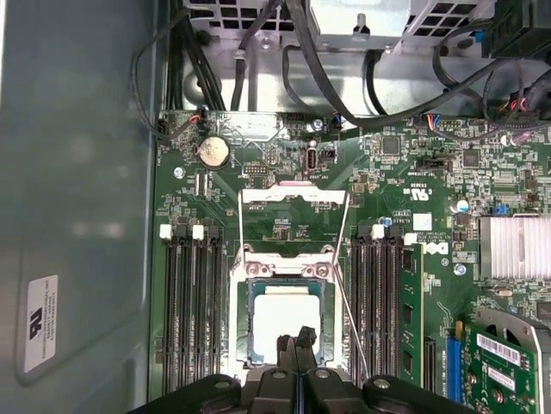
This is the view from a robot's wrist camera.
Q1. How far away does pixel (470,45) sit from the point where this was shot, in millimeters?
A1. 259

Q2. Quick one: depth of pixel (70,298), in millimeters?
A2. 137

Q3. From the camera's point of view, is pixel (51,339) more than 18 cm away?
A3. Nope.

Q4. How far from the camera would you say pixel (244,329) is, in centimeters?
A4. 22.9

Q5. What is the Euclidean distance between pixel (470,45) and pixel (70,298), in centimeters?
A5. 31.0

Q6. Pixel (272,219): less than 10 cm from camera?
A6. Nope.

